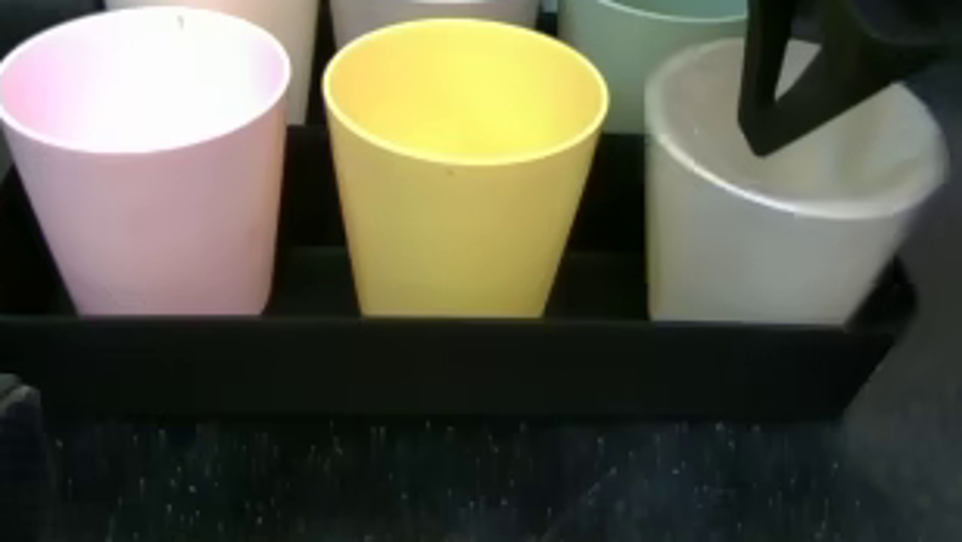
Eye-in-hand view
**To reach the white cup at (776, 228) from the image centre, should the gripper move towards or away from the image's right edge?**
Towards.

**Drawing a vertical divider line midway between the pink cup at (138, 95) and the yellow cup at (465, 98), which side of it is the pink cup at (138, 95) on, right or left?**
Left.

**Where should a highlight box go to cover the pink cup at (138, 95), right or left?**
Left.

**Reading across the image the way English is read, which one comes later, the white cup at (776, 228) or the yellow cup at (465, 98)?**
The white cup.

